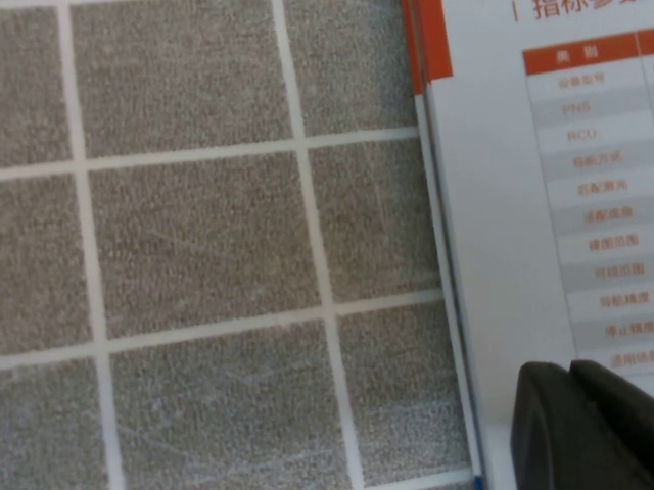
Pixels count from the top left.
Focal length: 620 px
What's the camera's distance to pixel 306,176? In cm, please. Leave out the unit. 15.8
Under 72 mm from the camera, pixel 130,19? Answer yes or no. no
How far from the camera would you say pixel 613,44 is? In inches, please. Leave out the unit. 6.1
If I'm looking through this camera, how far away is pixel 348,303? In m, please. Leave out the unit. 0.153
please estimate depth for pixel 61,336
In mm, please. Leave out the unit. 141
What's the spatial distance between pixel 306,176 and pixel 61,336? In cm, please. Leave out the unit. 6.9
